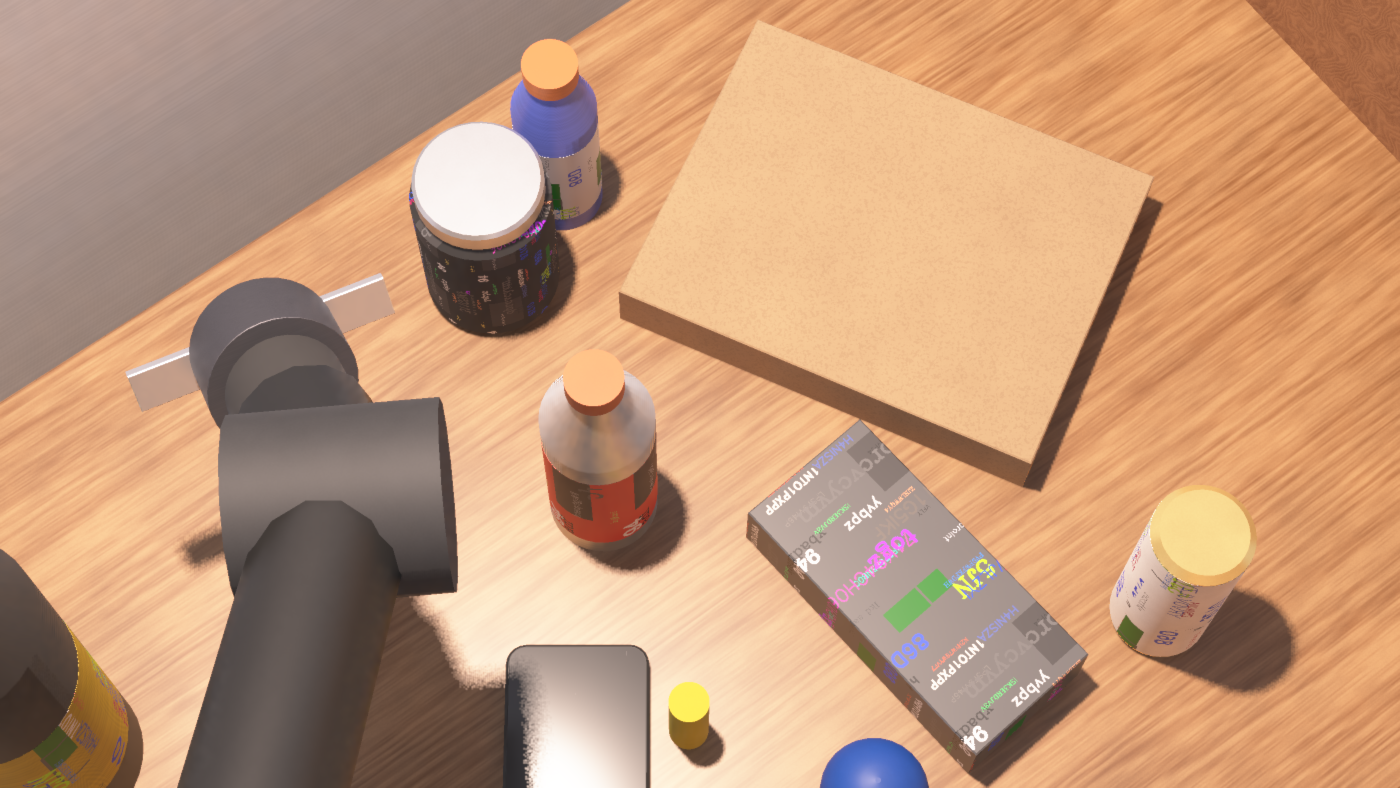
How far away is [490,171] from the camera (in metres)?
1.32

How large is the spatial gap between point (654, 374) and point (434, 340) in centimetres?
12.7

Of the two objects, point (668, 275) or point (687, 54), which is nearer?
point (668, 275)

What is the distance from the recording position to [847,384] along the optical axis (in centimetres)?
136.6

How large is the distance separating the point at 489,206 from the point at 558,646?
23.9 cm

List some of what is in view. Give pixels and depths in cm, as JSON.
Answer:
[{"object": "box", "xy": [914, 595], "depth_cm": 131.7}]

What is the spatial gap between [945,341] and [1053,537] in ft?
0.40

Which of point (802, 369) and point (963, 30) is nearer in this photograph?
point (802, 369)

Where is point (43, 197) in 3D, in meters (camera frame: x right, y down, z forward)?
(-0.383, -0.115, 1.455)

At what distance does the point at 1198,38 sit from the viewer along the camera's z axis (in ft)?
4.90

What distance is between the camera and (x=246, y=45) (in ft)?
4.80

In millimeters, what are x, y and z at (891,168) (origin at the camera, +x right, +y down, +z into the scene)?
(109, -128, 1416)

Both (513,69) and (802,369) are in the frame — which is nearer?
(802,369)

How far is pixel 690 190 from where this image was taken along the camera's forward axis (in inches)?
55.49

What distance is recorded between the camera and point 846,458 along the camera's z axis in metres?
1.35

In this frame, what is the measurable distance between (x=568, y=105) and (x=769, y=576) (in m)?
0.28

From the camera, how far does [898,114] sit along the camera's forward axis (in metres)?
1.43

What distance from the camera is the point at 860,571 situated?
1.32 meters
